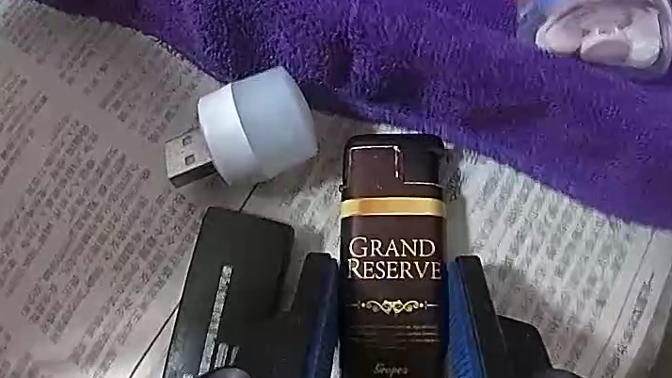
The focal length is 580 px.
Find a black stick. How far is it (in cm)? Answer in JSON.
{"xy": [216, 297], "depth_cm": 11.4}
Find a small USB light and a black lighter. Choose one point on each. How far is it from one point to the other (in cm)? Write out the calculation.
Small USB light: pixel (254, 126), depth ≈ 12.0 cm
Black lighter: pixel (392, 316), depth ≈ 11.5 cm
Offset across the image ≈ 4.9 cm
Depth offset = 12.0 - 11.5 = 0.5 cm
Distance = √(offset across the image² + depth offset²) = √(4.9² + 0.5²) = 4.9 cm
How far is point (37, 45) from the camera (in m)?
0.15
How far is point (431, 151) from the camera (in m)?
0.13
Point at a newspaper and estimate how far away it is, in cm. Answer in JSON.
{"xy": [52, 240], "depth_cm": 12.9}
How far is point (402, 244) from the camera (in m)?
0.12
